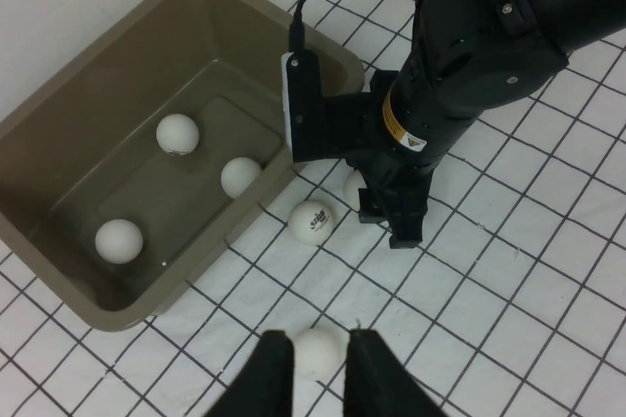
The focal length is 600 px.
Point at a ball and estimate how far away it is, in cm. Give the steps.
Pixel: (176, 127)
Opposite edges: (156, 134), (198, 134)
Apparent span = 198 − 156 = 42 px
Actual span ≈ 3.8 cm
Depth = focal length × actual span ÷ apparent span = 600 × 3.8 ÷ 42 = 54.3 cm
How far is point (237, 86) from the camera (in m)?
0.62
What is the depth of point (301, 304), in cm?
51.1
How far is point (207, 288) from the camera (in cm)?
52.8
